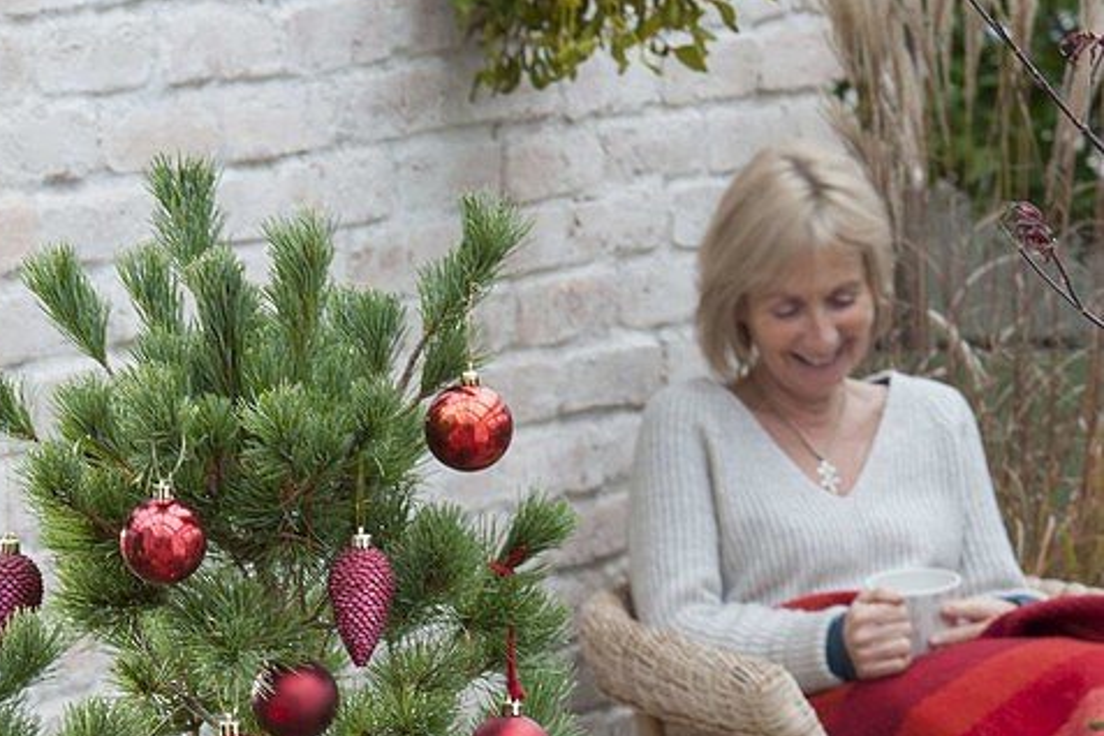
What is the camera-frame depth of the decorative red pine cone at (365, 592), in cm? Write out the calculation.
Edges: (351, 538), (374, 654)
Actual span parallel to the image plane ≈ 8.2 cm
Span in the image = √((374 − 351)² + (654 − 538)²) = 118 px
Focal length ≈ 6490 px
Distance = focal length × actual span ÷ span in the image = 6490 × 8.2 ÷ 118 = 451.0 cm
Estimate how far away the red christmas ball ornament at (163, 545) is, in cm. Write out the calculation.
Edges: (162, 493), (162, 586)
Actual span parallel to the image plane ≈ 6.3 cm
Span in the image = 586 − 493 = 93 px
Distance = focal length × actual span ÷ span in the image = 6490 × 6.3 ÷ 93 = 439.6 cm
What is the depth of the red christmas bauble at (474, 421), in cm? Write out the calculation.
Edges: (468, 379), (468, 474)
Actual span parallel to the image plane ≈ 6.8 cm
Span in the image = 474 − 379 = 95 px
Distance = focal length × actual span ÷ span in the image = 6490 × 6.8 ÷ 95 = 464.5 cm
